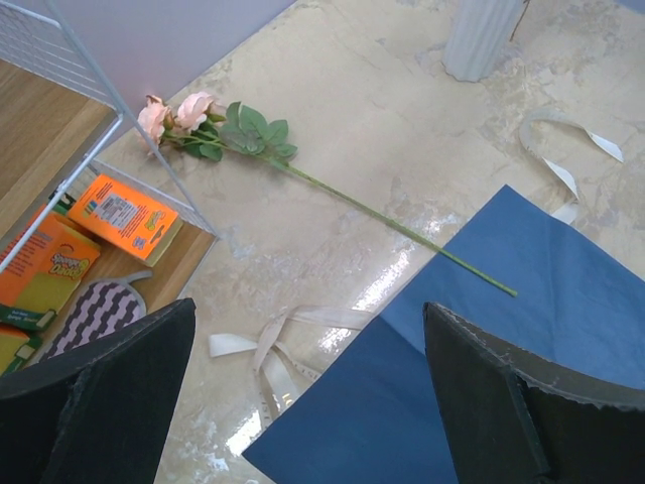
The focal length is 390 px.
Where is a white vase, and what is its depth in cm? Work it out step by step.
Position in the image: (485, 22)
Edges: (452, 28), (504, 44)
Apparent size = √((504 − 452)² + (44 − 28)²) = 54 px
True size ≈ 7.8 cm
Depth = focal length × true size ÷ apparent size = 390 × 7.8 ÷ 54 = 56.3 cm
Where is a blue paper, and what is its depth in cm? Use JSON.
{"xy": [592, 310], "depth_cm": 48.3}
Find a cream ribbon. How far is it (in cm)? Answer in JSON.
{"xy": [567, 212], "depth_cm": 53.4}
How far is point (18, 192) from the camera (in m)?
0.278
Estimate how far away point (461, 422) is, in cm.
10.8
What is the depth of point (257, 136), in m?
0.555
